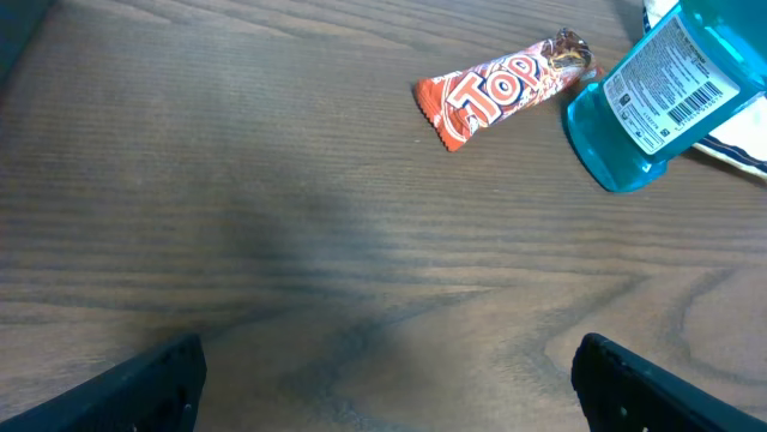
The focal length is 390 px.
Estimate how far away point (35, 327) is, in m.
0.15
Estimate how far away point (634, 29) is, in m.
0.39
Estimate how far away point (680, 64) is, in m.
0.21
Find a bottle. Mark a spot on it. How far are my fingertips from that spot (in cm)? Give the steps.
Where the fingertips would meet: at (382, 354), depth ≈ 9.5 cm
Bottle: at (688, 78), depth ≈ 20.6 cm
Ahead = object depth - fingertip depth = 20.6 - 9.5 = 11.1 cm
Right of the fingertips ≈ 16.3 cm
Down from the fingertips ≈ -10.8 cm
Distance = sqrt(ahead^2 + right^2 + down^2) = sqrt(11.1^2 + 16.3^2 + (-10.8)^2) = 22.5 cm
